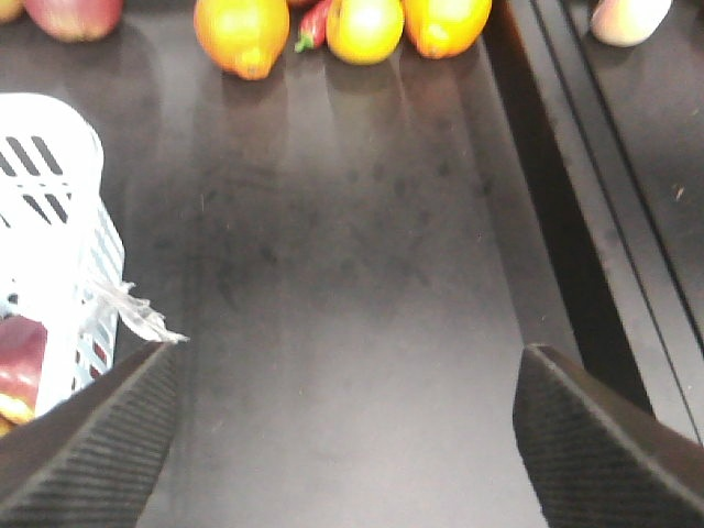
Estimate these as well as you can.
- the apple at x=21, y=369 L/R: Left.
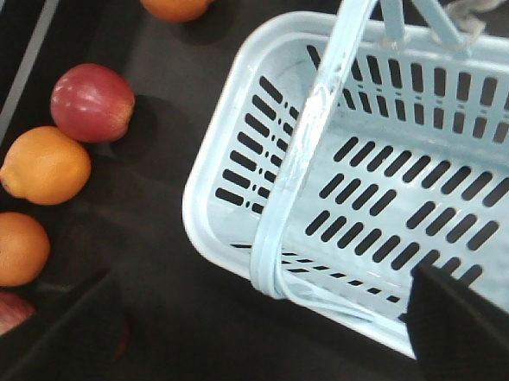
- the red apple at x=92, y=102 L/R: Left.
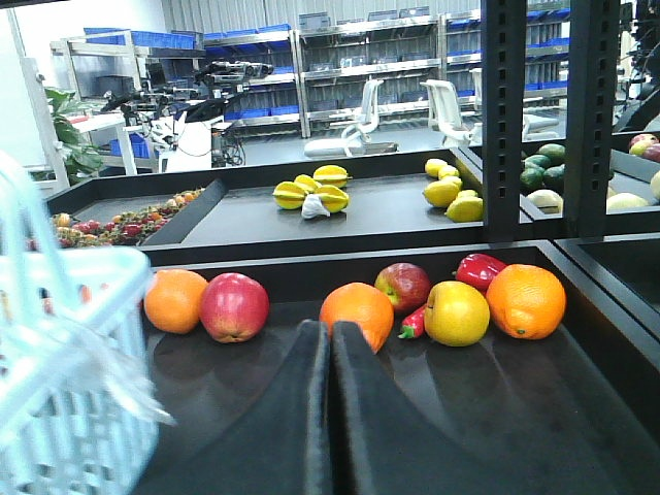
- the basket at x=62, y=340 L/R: Left.
